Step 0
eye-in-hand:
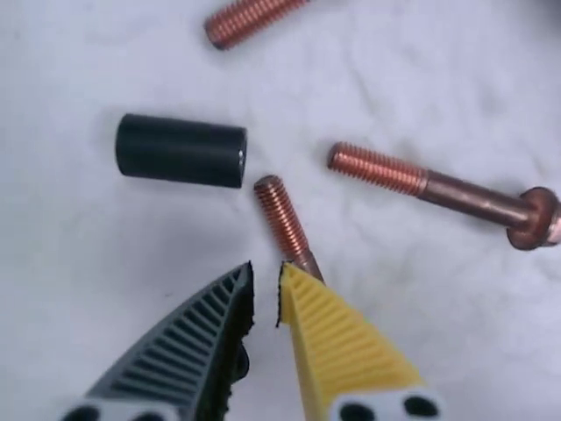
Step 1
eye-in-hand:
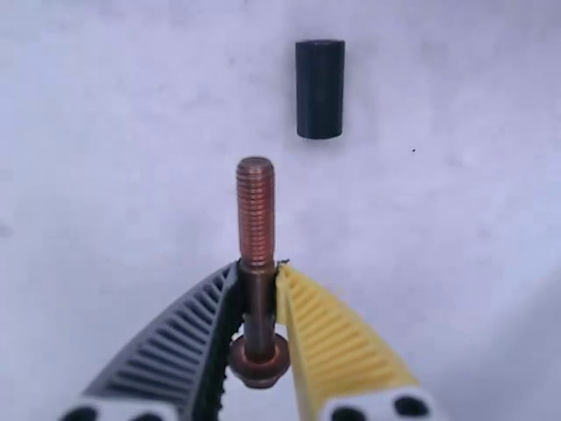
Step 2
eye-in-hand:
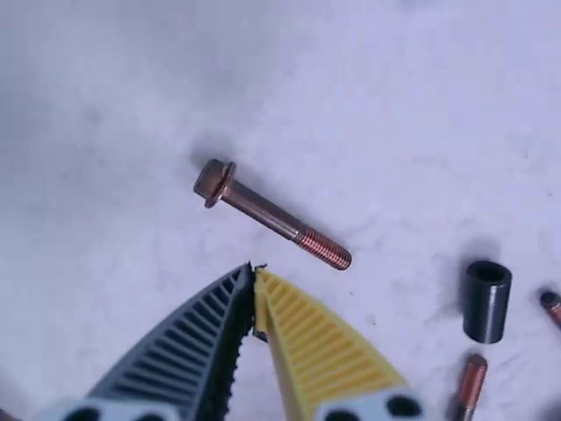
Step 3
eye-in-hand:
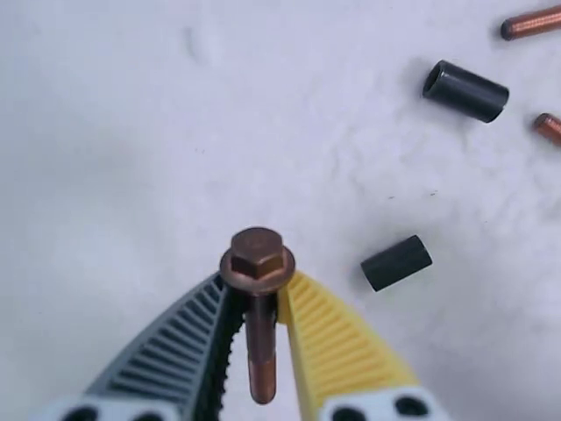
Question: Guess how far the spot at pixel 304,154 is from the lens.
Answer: 210 mm.

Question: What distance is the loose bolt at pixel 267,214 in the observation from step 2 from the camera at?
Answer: Close to 163 mm.

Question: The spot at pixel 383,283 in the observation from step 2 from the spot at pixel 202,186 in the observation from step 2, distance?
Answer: That's roughly 97 mm.

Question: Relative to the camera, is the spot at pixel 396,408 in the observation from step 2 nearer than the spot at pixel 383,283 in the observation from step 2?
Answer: Yes.

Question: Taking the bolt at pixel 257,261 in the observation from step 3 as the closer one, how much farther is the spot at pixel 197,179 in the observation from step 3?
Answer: 112 mm, approximately.

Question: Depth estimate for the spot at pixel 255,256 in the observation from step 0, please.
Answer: It's roughly 142 mm from the lens.

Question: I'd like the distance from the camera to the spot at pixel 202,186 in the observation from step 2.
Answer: Depth: 156 mm.

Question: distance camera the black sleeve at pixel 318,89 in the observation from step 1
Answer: 145 mm from the camera.

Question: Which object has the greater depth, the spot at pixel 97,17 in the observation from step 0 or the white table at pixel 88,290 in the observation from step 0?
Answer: That would be the white table at pixel 88,290 in the observation from step 0.

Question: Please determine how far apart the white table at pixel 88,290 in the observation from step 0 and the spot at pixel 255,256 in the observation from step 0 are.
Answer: I'd say 64 mm.

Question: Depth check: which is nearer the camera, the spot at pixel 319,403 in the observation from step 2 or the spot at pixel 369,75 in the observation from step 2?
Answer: Should be the spot at pixel 319,403 in the observation from step 2.

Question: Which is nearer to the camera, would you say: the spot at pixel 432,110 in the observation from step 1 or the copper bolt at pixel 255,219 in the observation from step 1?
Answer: The copper bolt at pixel 255,219 in the observation from step 1.

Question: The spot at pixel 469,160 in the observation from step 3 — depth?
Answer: It's about 208 mm away.

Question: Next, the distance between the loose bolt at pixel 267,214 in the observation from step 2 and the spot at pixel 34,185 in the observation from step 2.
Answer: ~98 mm

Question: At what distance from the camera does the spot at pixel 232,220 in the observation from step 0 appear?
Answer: 137 mm.

